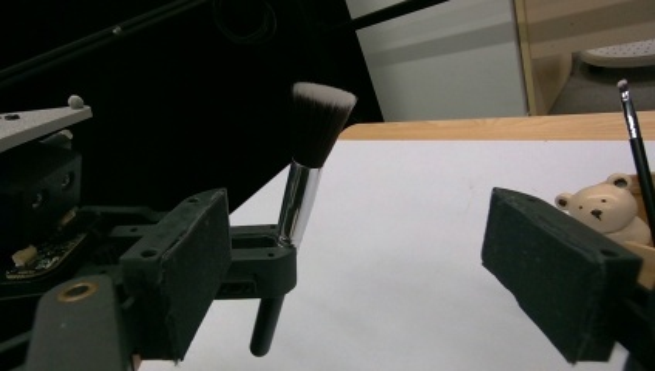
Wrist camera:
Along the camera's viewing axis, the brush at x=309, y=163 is 5.4 inches out.
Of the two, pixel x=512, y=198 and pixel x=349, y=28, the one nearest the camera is pixel x=512, y=198.
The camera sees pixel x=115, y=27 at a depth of 41.9 inches.
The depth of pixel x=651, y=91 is 52.4 inches.
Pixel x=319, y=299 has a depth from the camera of 13.1 inches.
